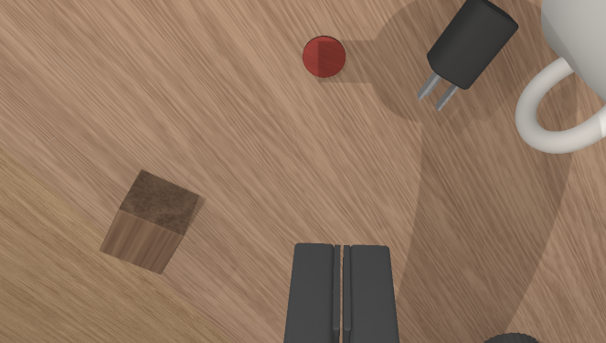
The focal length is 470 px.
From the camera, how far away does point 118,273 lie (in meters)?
1.401

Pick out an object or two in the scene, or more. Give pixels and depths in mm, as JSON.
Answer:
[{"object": "plug", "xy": [467, 46], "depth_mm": 225}, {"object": "coin", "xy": [324, 56], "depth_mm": 258}, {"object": "block", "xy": [150, 222], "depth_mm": 286}]

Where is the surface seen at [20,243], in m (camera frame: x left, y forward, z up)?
(0.786, 1.348, -0.201)

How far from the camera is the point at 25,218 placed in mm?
1289

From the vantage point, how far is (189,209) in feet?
1.015

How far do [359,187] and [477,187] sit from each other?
7.8 cm

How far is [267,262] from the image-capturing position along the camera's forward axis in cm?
36.0

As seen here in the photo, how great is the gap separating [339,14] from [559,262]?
0.249 meters

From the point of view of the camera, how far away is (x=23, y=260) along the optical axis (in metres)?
1.388

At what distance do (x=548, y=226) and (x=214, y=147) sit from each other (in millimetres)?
236

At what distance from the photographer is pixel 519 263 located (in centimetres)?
34.7

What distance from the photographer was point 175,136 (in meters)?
0.297

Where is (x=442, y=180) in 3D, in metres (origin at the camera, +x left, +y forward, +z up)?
(-0.092, 0.306, -0.006)

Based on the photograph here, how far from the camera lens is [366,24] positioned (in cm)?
24.8

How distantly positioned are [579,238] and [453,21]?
19.7 centimetres
